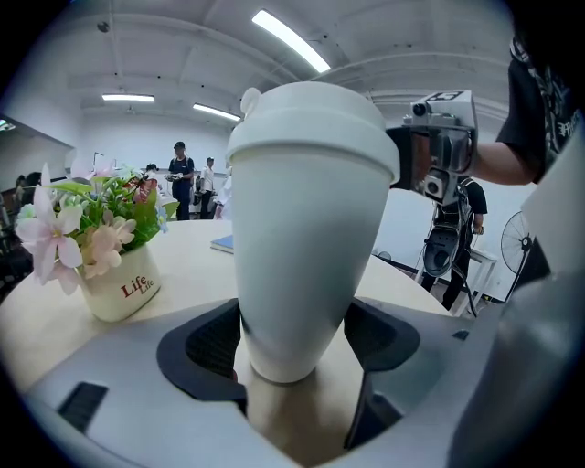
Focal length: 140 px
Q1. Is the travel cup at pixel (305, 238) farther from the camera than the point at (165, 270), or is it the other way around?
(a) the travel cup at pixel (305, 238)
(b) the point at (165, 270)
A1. b

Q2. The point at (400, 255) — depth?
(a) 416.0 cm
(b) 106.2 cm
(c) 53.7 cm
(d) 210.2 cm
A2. d

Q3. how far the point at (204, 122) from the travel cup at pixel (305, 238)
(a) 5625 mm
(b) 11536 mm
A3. a

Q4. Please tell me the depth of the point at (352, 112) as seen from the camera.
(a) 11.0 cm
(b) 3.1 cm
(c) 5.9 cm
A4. b

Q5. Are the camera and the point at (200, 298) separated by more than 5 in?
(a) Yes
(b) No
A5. a

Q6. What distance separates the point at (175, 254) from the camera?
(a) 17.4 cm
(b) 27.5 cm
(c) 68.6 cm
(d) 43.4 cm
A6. b

